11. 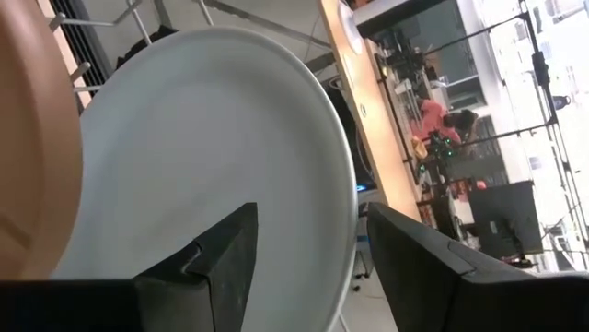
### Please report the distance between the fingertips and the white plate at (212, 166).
around 7.1 centimetres

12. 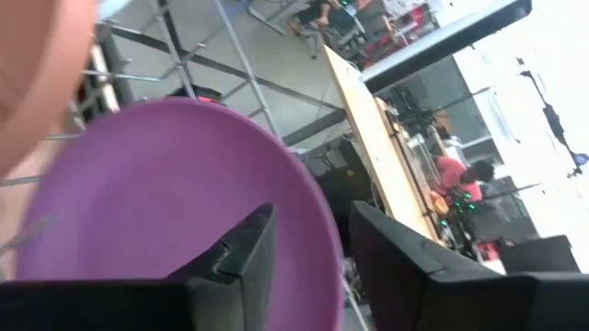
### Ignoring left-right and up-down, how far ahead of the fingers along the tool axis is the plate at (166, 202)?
around 6.5 centimetres

